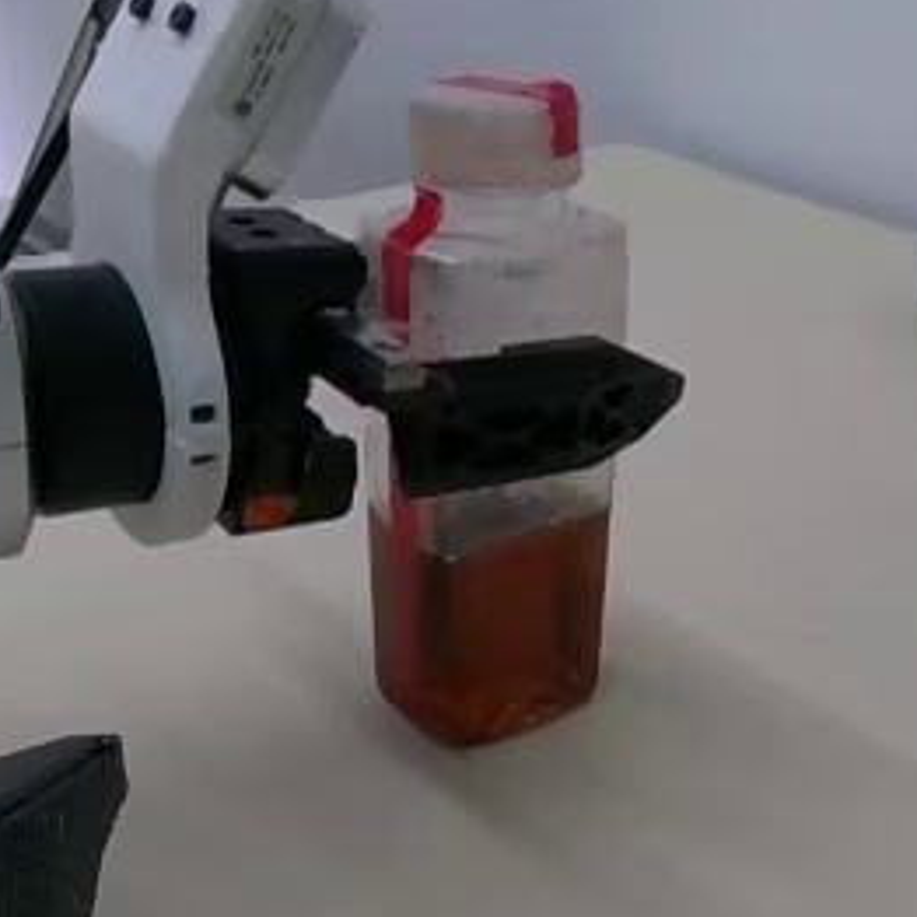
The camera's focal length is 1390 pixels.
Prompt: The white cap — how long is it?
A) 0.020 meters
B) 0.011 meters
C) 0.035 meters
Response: C

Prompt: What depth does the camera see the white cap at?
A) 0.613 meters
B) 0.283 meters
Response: B

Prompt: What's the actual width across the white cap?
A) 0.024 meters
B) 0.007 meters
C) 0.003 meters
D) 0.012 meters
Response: A

